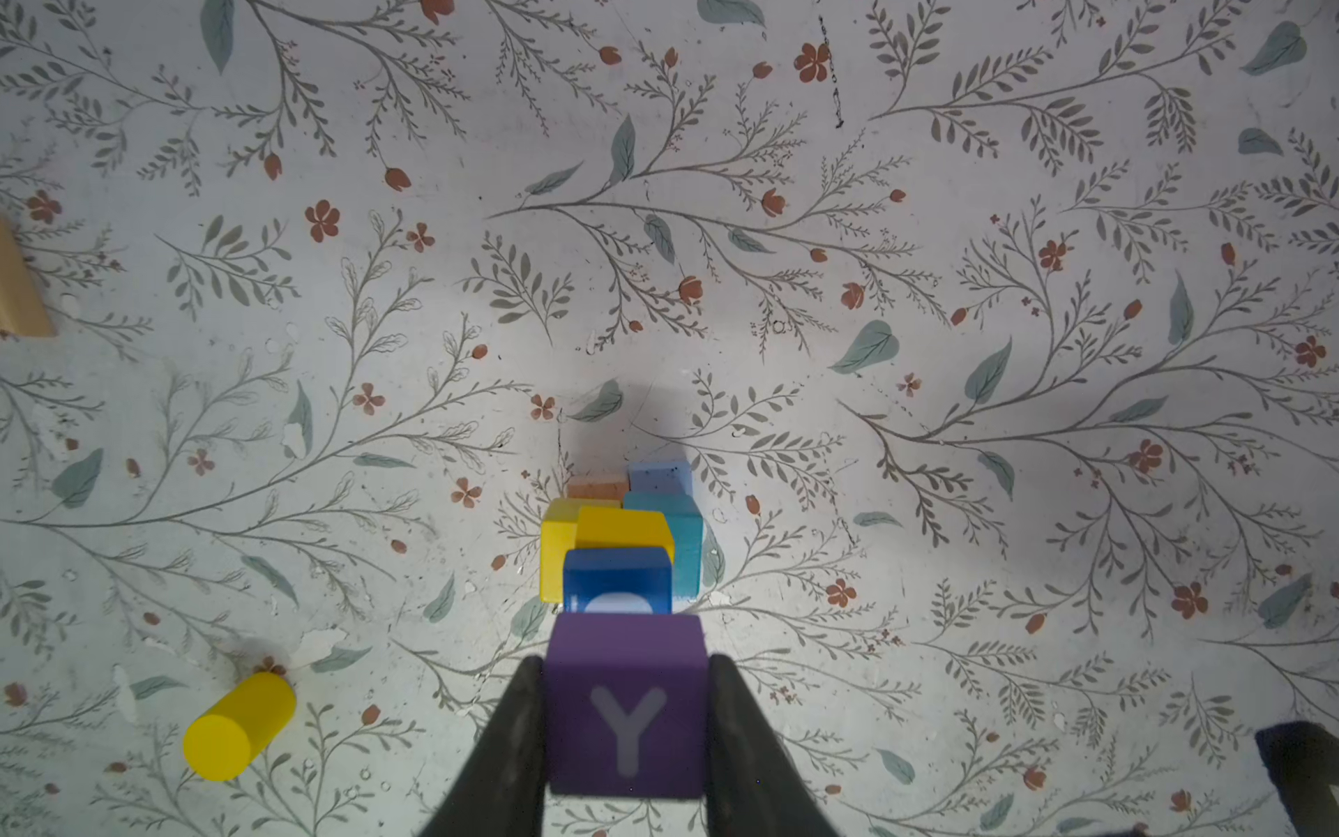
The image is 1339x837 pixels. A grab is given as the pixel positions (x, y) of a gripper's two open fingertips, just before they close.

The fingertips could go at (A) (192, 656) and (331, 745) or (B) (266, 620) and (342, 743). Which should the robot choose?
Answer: A

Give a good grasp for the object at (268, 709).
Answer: [[218, 669], [293, 748]]

